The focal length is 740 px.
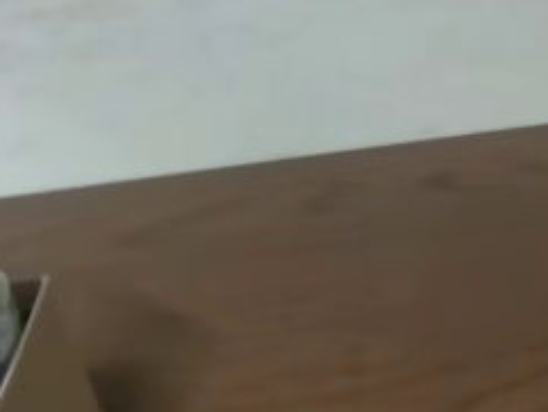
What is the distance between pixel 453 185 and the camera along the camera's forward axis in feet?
1.751

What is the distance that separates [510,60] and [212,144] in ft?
0.804

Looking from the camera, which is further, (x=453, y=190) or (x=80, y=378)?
(x=453, y=190)

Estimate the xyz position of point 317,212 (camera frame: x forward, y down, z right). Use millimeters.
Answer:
(530, 5, 33)

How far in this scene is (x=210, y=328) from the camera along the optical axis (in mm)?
430

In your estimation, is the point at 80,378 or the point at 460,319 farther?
the point at 460,319

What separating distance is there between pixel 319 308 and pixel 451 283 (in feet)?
0.259

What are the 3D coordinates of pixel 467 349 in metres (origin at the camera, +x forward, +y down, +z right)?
(0.371, 0.074, 0.101)

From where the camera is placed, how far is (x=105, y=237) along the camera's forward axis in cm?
55.0

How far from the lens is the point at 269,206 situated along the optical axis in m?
0.553

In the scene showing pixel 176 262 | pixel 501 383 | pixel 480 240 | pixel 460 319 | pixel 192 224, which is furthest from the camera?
pixel 192 224

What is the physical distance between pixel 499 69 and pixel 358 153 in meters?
0.132

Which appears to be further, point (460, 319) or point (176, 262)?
point (176, 262)

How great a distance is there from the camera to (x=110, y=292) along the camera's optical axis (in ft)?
1.581

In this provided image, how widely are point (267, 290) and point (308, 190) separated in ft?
0.434

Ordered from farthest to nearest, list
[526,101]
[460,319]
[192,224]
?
[526,101] → [192,224] → [460,319]

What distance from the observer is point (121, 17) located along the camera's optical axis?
55.6 cm

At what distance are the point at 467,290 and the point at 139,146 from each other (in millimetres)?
303

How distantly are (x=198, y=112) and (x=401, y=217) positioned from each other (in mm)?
185

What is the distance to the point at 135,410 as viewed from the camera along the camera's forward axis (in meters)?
0.377

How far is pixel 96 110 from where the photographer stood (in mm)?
593

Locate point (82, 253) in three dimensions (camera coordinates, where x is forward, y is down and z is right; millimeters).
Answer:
(535, 34, -129)

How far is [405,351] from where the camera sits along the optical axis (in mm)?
378
